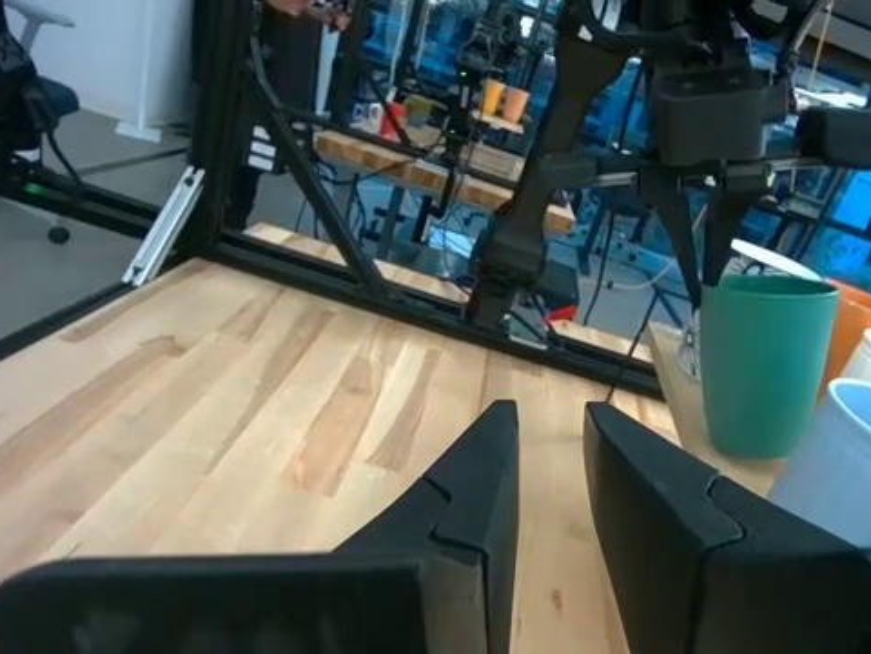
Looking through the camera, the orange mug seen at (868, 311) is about 0.444 m away.
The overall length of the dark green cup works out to 0.111 m.
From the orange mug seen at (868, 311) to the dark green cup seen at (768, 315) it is 0.180 m.
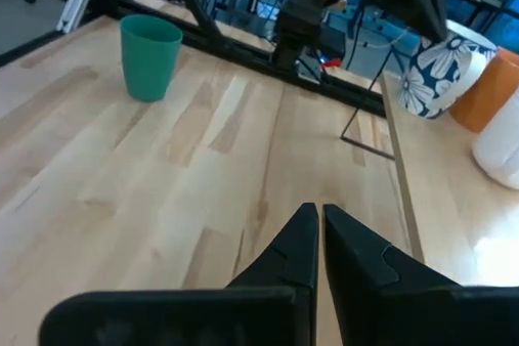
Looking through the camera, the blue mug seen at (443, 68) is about 0.376 m away.
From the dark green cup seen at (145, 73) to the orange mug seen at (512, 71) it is 0.467 m.
